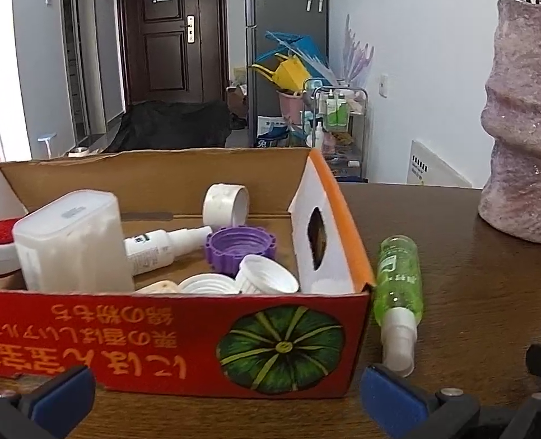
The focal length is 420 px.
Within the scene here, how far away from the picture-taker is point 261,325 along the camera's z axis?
0.175 meters

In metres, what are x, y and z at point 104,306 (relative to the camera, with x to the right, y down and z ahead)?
(-0.071, 0.037, 0.167)

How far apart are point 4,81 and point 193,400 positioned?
267.8cm

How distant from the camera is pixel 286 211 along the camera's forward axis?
391mm

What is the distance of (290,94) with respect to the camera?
2.427 meters

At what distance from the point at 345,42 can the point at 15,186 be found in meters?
2.124

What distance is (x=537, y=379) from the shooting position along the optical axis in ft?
0.679

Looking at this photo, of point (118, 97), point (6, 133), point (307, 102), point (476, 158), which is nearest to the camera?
point (476, 158)

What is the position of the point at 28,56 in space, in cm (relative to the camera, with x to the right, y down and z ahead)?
(-152.8, -111.5, 224.9)

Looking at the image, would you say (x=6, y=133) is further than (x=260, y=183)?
Yes

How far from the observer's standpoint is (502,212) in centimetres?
38.3

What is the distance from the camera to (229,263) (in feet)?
0.950

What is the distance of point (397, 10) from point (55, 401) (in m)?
1.634

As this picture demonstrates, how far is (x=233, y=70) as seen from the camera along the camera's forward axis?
418.8 cm

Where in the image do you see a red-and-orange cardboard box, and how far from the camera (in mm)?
(131, 345), 179 mm

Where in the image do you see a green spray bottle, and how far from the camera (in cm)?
(398, 295), 24.6 cm

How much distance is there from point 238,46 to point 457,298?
4303mm

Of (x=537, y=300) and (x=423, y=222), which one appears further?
(x=423, y=222)

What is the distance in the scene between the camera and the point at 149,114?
62.32 inches
